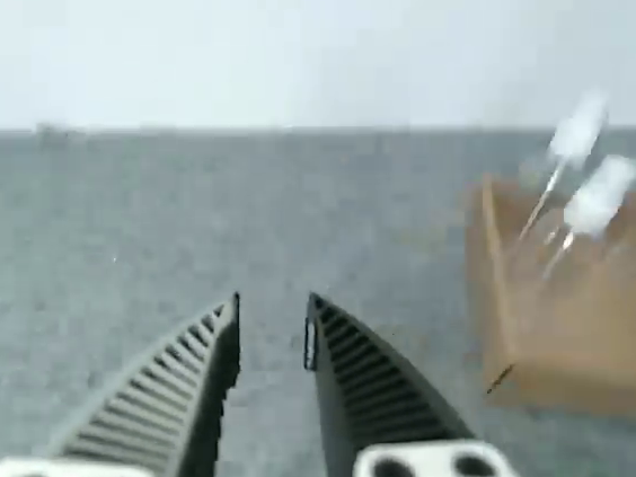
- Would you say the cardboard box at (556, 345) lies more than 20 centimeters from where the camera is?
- yes
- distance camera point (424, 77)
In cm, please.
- 49.0 centimeters
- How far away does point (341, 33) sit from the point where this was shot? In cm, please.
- 44.5 centimeters
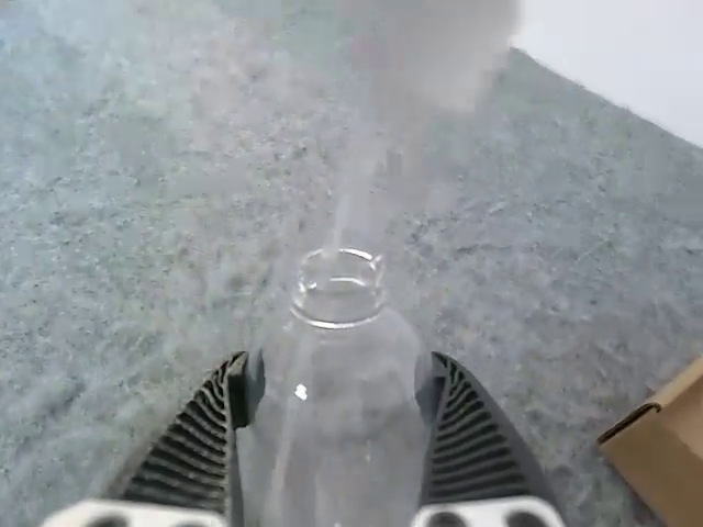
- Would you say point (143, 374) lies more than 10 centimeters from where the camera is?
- yes
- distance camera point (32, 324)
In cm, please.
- 25.2 centimeters
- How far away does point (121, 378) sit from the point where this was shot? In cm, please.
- 23.9 centimeters
